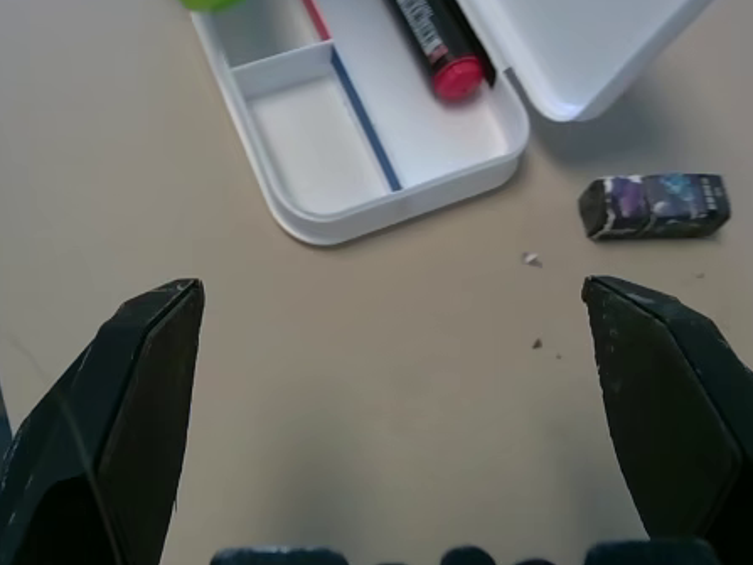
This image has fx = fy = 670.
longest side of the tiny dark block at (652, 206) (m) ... 0.046
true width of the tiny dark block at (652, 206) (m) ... 0.020
